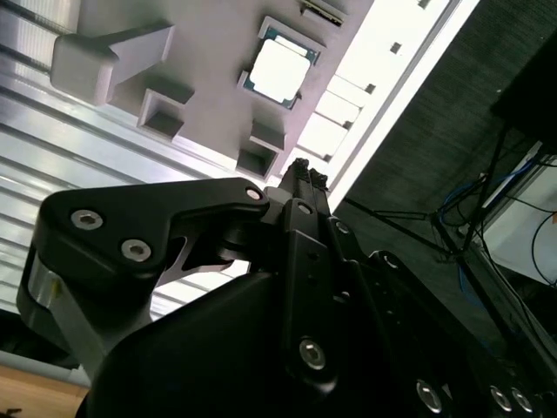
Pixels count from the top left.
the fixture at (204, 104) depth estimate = 328 mm
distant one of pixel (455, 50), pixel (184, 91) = pixel (455, 50)
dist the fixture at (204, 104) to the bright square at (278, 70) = 80 mm
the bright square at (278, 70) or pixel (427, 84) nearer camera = the bright square at (278, 70)
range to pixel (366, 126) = 344 mm
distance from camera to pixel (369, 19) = 292 mm
